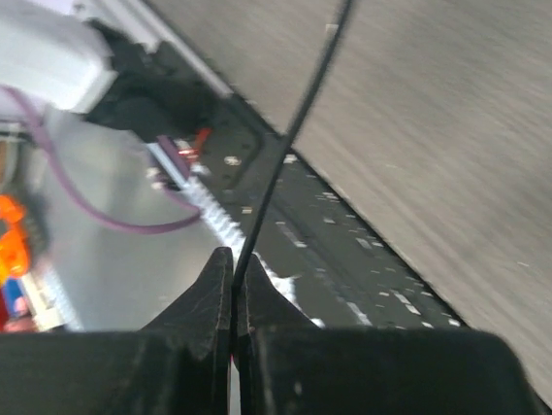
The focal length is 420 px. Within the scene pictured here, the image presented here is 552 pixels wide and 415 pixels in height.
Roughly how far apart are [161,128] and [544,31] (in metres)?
0.308

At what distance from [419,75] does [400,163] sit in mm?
68

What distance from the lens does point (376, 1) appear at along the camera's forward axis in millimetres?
346

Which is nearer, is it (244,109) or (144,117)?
(144,117)

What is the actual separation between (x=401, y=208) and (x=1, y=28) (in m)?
0.312

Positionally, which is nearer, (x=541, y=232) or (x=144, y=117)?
(x=541, y=232)

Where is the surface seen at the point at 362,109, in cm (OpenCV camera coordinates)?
(7.2, -8.2, 35.9)

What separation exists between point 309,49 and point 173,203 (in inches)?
9.56

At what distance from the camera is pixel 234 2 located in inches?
17.02

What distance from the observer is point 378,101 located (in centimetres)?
35.0

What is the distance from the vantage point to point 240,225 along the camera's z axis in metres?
0.439

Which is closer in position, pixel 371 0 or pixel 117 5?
pixel 371 0

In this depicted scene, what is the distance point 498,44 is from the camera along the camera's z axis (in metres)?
0.299

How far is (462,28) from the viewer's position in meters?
0.311

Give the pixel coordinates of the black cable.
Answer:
(302, 109)

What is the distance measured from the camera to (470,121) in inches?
12.27

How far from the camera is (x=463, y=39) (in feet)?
1.019

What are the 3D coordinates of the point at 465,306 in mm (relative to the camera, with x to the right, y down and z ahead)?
(140, 74, 321)
